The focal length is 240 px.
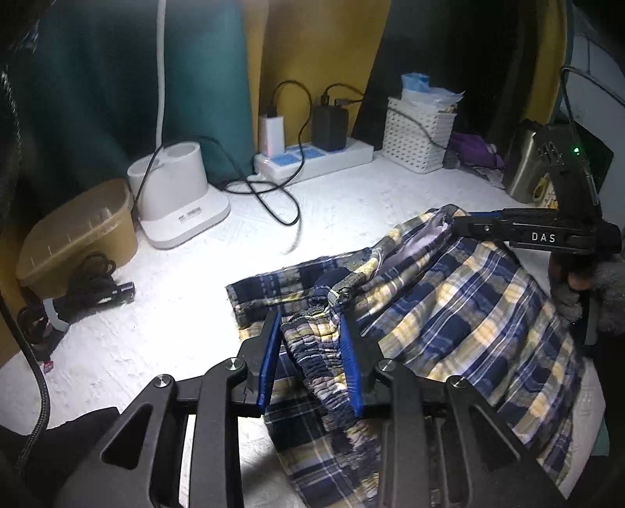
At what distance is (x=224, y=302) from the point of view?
179 millimetres

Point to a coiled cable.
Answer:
[90, 281]

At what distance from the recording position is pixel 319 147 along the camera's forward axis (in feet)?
1.105

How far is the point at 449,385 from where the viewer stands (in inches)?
2.56

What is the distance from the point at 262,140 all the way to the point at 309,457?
1.137ft

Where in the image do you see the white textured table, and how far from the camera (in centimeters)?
(164, 336), 15.1 centimeters

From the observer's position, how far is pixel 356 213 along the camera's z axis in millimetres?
271

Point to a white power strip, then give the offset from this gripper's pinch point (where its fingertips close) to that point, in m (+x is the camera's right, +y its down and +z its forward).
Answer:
(313,160), offset (0.004, -0.170, 0.182)

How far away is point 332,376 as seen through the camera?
0.109 m

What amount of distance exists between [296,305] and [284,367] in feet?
0.149

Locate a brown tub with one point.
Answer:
(78, 235)

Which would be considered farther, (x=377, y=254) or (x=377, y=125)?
(x=377, y=125)

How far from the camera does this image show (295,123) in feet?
1.030

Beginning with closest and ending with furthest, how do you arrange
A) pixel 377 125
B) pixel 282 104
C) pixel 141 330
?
pixel 141 330, pixel 282 104, pixel 377 125

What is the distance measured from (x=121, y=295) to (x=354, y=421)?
0.206m

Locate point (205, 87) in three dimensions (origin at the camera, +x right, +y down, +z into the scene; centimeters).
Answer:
(-10.5, -17.1, 17.7)

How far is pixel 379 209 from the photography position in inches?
10.99

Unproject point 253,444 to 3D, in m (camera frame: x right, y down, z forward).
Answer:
(-0.034, 0.110, 0.108)

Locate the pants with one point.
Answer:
(449, 309)

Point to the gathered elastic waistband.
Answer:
(316, 364)

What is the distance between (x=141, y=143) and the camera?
20.3 cm

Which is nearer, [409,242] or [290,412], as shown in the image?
[290,412]

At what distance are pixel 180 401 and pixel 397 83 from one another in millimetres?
445
